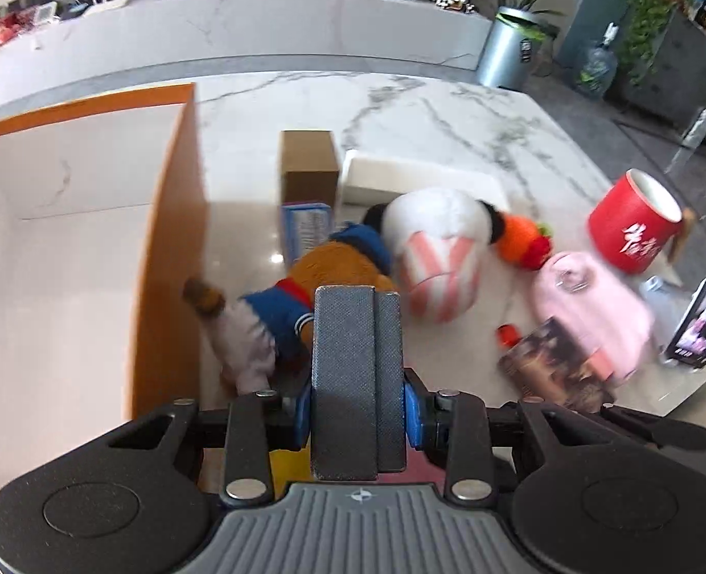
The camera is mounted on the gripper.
How far is it from the point at (671,198) over to the point at (52,350)? I need it in centimeters. Answer: The point at (52,350) lies at a distance from the point at (671,198) of about 58.9 centimetres.
Of the point at (672,437) and the point at (215,93), which one is farther from the camera? Answer: Seen from the camera, of the point at (215,93) and the point at (672,437) the further one is the point at (215,93).
what is distance of the point at (671,198) to the camera
I need it in centimeters. Answer: Along the camera's viewing axis, the point at (671,198) is 30.6 centimetres out.
I'm checking: the point at (579,454) further than 9.6 centimetres from the camera? (Y/N) Answer: N
is the camera less than 70 centimetres away from the point at (257,262)
(Y/N) Answer: Y
Along the viewing direction, how far away is the point at (52,350)? I need it in centimeters. Answer: The depth of the point at (52,350) is 20.7 centimetres.
What is the depth value of the point at (580,169)? I need it in centimeters. Answer: Measured from the camera, the point at (580,169) is 46.5 centimetres away.
Estimate the true distance between the point at (672,437) and the point at (580,169). I need it in centimeters. Answer: As the crow flies, the point at (672,437) to the point at (580,169) is 45.0 centimetres.
